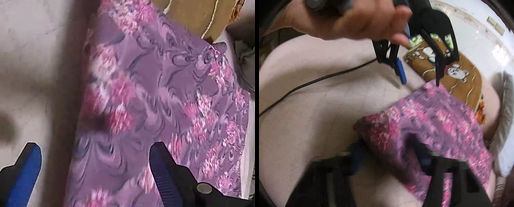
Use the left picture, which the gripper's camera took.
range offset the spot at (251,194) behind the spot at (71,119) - 48.1 cm
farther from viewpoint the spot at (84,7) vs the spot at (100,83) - the spot at (84,7)
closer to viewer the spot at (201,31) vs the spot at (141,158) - the spot at (141,158)
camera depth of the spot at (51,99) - 15.3 cm
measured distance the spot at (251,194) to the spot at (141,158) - 72.1 cm
